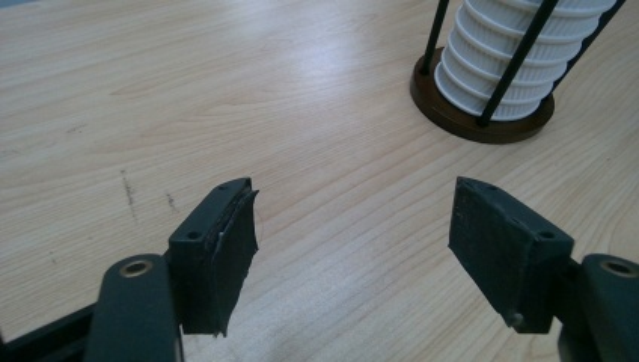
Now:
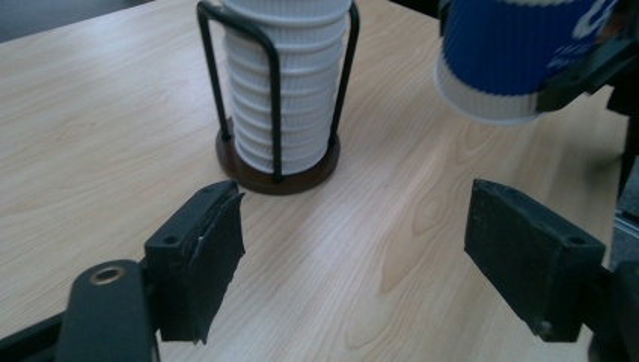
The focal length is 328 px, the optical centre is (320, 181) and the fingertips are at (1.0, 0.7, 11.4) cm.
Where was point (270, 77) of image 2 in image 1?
out of view
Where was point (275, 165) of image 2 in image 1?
[486, 105]
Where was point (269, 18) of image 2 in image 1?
out of view
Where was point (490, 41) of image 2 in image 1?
out of view
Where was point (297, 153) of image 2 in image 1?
[519, 95]
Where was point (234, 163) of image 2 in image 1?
[432, 98]
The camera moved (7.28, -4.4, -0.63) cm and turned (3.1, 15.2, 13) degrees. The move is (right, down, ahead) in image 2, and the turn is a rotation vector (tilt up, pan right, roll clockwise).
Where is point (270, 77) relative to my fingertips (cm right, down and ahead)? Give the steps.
Match in image 1: out of view, so can't triangulate
Depth by eye ≈ 18.7 cm
Right of the camera = (x - centre x) * depth / focal length = (270 - 320) * 18.7 / 328 = -2.9 cm
Down from the camera = (y - centre y) * depth / focal length = (77 - 181) * 18.7 / 328 = -5.9 cm
From the fingertips = (right, down, depth) - fingertips = (-2.9, -5.9, 18.7) - (1.0, 0.7, 11.4) = (-3.9, -6.6, 7.3) cm
Would closing now pinch that exact spot? no
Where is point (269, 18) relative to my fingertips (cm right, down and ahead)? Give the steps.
Match in image 1: out of view, so can't triangulate
Depth by eye ≈ 16.8 cm
Right of the camera = (x - centre x) * depth / focal length = (269 - 320) * 16.8 / 328 = -2.6 cm
Down from the camera = (y - centre y) * depth / focal length = (18 - 181) * 16.8 / 328 = -8.3 cm
From the fingertips = (right, down, depth) - fingertips = (-2.6, -8.3, 16.8) - (1.0, 0.7, 11.4) = (-3.6, -9.0, 5.4) cm
Would closing now pinch that exact spot? no
